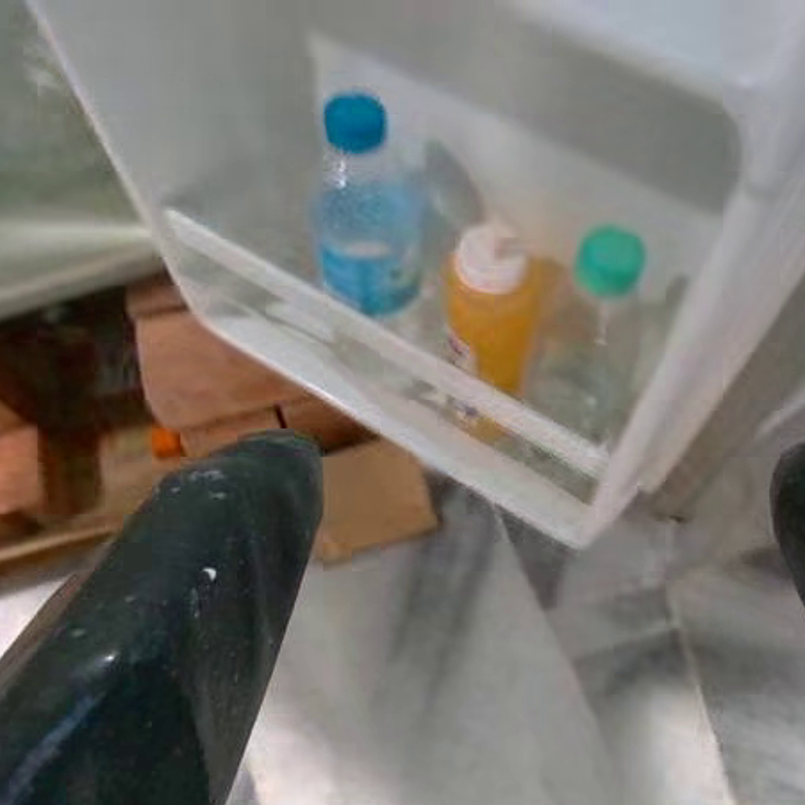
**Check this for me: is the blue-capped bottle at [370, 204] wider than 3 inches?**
No.

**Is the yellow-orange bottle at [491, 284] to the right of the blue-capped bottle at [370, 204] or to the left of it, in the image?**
Right.

